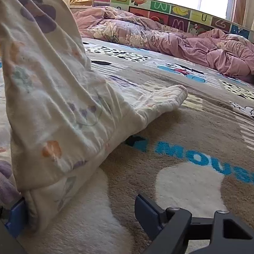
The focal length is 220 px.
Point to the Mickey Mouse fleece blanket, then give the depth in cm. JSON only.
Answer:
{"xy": [208, 181], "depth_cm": 21.1}

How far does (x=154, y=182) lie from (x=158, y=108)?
0.115m

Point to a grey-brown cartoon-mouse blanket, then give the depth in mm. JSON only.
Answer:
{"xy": [193, 169], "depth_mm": 225}

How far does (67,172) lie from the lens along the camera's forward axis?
5.05 inches

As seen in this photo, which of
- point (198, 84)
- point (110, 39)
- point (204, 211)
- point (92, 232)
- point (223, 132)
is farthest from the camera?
point (110, 39)

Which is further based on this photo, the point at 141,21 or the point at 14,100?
the point at 141,21

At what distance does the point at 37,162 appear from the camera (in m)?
0.113

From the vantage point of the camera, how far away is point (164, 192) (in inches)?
7.37

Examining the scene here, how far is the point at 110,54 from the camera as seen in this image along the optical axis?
857mm

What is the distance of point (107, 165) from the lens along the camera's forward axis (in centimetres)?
20.3

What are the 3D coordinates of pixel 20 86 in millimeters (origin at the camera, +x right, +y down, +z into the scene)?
(-59, -23, 115)

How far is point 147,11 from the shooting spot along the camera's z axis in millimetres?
1695

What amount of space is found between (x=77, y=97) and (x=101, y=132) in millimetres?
32

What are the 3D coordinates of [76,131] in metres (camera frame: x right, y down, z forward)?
(-0.032, 0.002, 0.141)

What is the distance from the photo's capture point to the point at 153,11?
1.684 m

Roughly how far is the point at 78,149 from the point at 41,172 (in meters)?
0.032

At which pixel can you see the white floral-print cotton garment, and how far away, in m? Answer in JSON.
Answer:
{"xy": [40, 91], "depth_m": 0.125}

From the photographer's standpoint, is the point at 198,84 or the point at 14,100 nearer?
the point at 14,100

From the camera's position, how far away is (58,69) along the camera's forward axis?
0.495 ft

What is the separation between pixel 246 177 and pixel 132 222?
0.160 m
